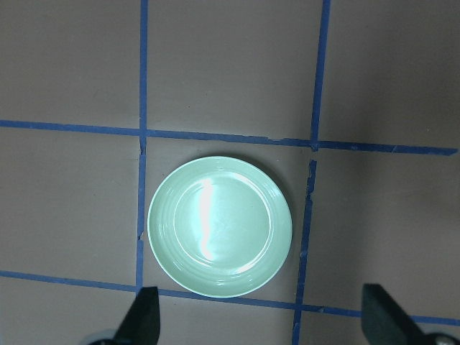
The gripper's remaining advance to be level with the green plate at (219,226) is 31.9 centimeters.
With respect to the fingers, the green plate is located on the left.
